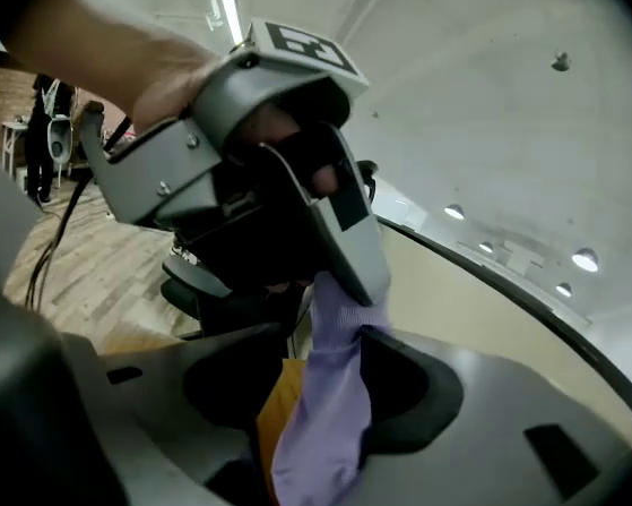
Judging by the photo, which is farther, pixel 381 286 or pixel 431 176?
pixel 431 176

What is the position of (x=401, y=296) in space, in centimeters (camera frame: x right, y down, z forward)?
(25.8, 13.3, 47.6)

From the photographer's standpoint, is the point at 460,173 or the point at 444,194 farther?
the point at 444,194

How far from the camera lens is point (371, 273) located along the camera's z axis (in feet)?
0.338

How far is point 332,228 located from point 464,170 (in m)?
4.579

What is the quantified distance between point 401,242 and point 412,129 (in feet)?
12.108

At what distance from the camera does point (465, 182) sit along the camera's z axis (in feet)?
9.918

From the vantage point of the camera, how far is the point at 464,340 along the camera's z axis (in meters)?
0.278

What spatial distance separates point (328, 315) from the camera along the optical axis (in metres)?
0.098

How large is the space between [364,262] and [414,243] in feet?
1.612

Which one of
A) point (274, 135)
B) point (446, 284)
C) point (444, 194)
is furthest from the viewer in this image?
point (444, 194)

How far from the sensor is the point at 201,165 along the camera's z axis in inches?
2.86

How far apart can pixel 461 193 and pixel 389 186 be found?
1.993 m

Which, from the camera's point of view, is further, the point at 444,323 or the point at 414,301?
the point at 414,301

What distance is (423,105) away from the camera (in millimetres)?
2074

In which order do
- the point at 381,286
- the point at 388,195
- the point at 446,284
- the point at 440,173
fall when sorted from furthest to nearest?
the point at 388,195 > the point at 440,173 > the point at 446,284 > the point at 381,286

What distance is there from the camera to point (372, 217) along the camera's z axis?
0.318 feet

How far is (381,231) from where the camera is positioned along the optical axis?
26.15 inches

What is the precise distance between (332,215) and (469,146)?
4101mm

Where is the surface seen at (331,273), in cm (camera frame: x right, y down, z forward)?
(1.0, 1.3, 10.6)

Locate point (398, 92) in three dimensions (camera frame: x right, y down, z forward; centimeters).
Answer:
(145.5, -284.4, 210.3)

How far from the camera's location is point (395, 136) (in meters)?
3.073

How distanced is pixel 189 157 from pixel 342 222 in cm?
8.9
